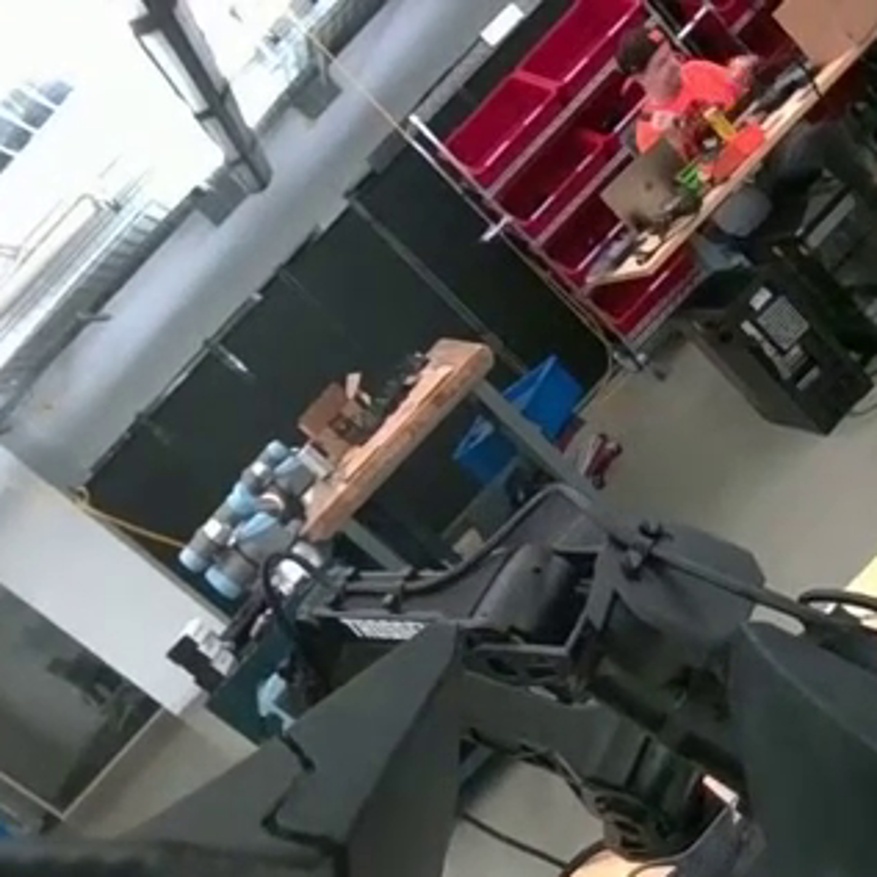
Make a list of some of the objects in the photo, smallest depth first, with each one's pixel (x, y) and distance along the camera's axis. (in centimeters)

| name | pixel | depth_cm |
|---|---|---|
| wooden workbench | [455, 372] | 264.2 |
| black computer tower | [789, 369] | 280.8 |
| cardboard box | [333, 419] | 309.8 |
| laptop | [648, 189] | 313.5 |
| red storage bin | [612, 100] | 378.7 |
| blue plastic bin | [546, 394] | 379.4 |
| red storage bin | [593, 222] | 385.9 |
| red storage bin | [549, 195] | 388.4 |
| red storage bin | [515, 114] | 392.1 |

